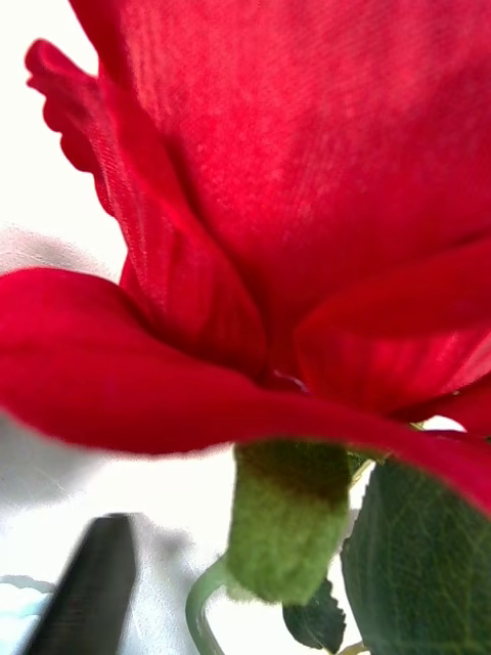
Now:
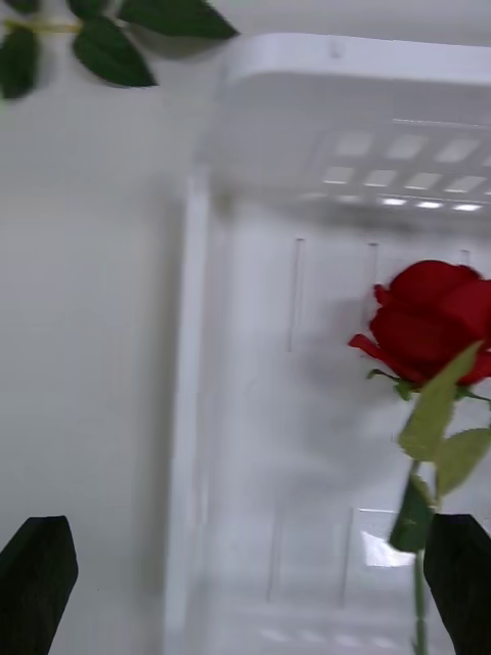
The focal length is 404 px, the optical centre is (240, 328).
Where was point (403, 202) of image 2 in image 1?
out of view
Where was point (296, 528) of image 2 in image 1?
out of view
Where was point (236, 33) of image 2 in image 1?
out of view
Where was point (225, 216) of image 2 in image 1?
out of view
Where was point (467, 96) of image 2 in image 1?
out of view
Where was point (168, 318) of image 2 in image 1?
out of view
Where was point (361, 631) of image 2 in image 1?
out of view
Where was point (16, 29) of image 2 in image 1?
out of view
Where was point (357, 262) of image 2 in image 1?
out of view
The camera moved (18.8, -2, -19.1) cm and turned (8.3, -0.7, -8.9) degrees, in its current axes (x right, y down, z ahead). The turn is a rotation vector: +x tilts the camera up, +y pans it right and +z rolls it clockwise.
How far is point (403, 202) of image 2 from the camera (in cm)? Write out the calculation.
In image 1: out of view, so can't triangulate
Depth ≈ 25.5 cm
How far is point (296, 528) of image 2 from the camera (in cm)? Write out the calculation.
In image 1: out of view, so can't triangulate
Depth ≈ 27.4 cm
